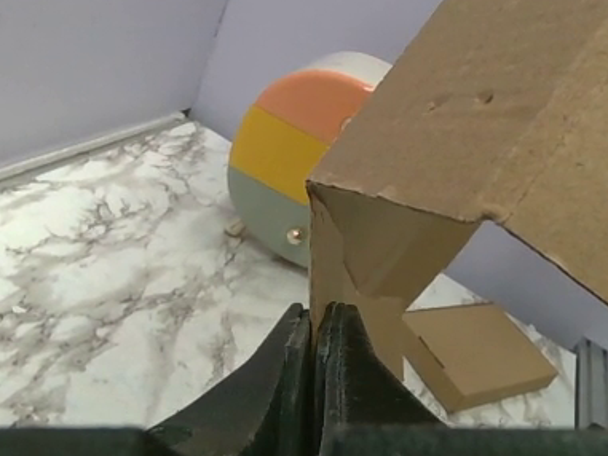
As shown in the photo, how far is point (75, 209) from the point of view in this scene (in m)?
0.725

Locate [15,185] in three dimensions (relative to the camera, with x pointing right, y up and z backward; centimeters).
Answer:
(-31.9, 4.7, -71.6)

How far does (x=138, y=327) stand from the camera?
61.1 cm

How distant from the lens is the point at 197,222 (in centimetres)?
80.0

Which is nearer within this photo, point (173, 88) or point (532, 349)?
point (532, 349)

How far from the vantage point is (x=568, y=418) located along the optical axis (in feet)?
2.533

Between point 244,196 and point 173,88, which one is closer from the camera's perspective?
point 244,196

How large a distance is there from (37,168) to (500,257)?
2.155 feet

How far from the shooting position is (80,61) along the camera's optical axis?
768mm

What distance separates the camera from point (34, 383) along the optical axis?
518mm

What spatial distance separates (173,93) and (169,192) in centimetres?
24.0

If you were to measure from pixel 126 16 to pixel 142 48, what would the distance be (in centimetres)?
7.3

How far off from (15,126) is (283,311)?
14.49 inches

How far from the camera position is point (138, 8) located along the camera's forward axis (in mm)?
809

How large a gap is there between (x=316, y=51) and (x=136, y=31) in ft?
0.889

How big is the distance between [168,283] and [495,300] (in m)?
0.540

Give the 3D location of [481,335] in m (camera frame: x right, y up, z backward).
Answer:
(0.227, -0.138, -0.785)

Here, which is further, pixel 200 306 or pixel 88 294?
pixel 200 306

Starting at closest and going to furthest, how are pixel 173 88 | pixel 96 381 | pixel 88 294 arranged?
pixel 96 381 < pixel 88 294 < pixel 173 88

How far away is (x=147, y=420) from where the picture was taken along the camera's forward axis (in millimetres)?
529

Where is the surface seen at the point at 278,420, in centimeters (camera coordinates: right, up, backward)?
(-0.3, -2.5, -8.2)

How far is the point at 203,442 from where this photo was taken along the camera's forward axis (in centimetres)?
7.1

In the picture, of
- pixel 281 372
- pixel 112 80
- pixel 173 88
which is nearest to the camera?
pixel 281 372
